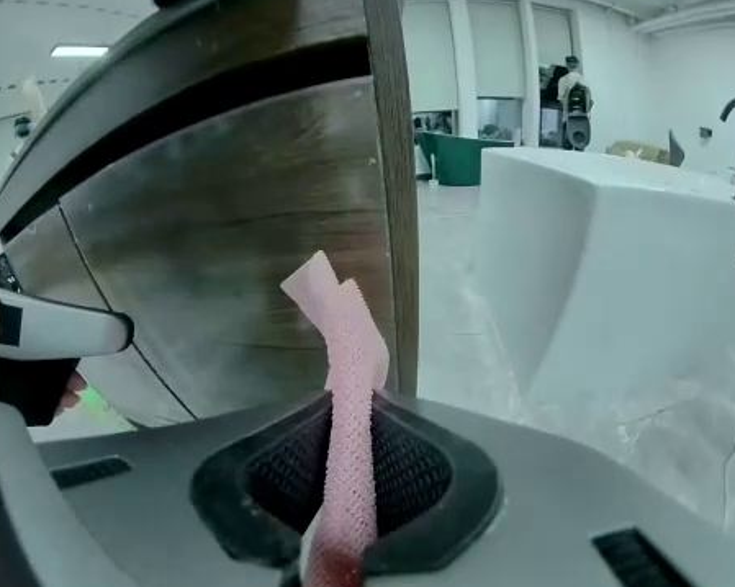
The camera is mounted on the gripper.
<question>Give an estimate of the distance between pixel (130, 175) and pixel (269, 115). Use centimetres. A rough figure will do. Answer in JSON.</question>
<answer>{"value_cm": 14}</answer>
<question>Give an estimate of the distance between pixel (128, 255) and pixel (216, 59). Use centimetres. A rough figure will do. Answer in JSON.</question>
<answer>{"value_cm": 21}</answer>
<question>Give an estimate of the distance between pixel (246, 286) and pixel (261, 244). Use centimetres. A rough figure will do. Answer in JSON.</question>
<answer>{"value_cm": 5}</answer>
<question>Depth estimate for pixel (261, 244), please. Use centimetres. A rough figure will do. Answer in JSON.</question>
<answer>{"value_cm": 17}</answer>
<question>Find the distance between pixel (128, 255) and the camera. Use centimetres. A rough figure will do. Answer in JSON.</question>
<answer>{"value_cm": 19}</answer>
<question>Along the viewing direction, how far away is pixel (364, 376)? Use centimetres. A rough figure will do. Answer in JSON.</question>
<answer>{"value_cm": 10}</answer>
